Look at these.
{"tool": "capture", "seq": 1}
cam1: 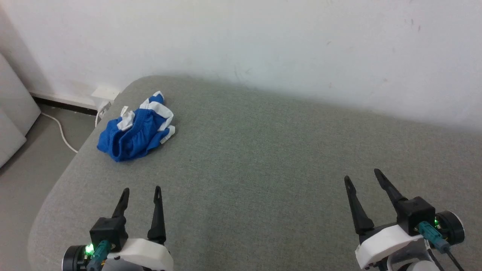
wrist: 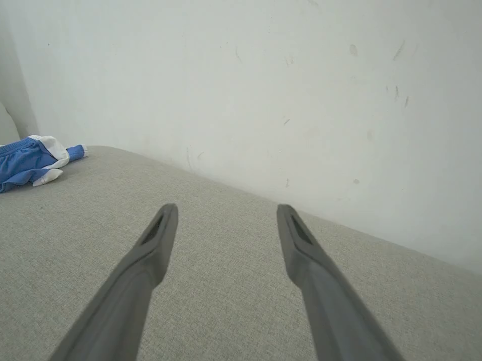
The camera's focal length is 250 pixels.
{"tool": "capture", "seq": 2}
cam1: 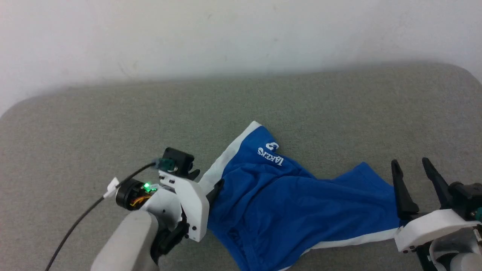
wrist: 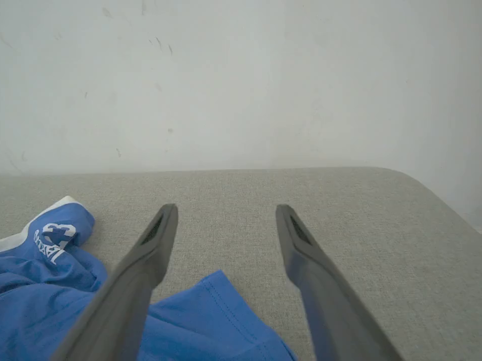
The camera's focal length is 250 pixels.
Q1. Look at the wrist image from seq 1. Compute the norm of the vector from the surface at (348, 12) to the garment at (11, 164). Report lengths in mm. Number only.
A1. 577

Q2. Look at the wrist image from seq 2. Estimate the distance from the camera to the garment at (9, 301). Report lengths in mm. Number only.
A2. 173

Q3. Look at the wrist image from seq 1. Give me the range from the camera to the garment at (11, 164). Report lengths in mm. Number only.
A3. 374

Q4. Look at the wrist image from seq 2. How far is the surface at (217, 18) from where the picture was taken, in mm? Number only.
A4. 422

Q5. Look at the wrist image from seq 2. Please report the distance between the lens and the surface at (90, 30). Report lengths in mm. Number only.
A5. 422

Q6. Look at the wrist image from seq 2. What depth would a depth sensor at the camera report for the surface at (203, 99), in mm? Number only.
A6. 489

